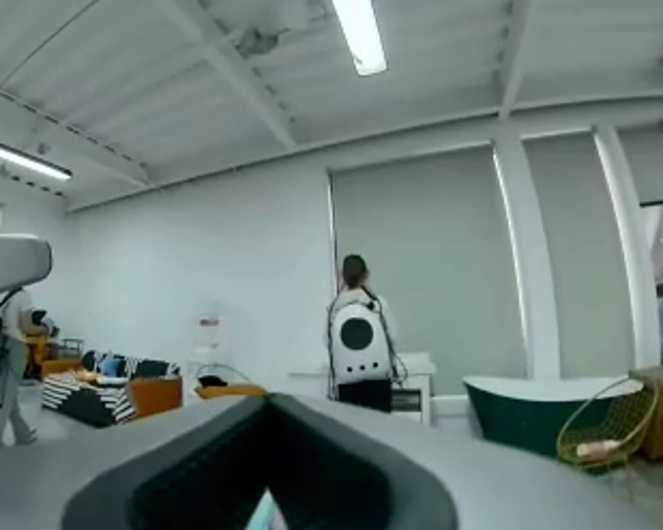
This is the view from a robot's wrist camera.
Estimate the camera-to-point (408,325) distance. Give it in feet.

Around 8.8 feet.

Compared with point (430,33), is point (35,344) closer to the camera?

No

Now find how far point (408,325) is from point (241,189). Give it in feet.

It comes to 6.8 feet.

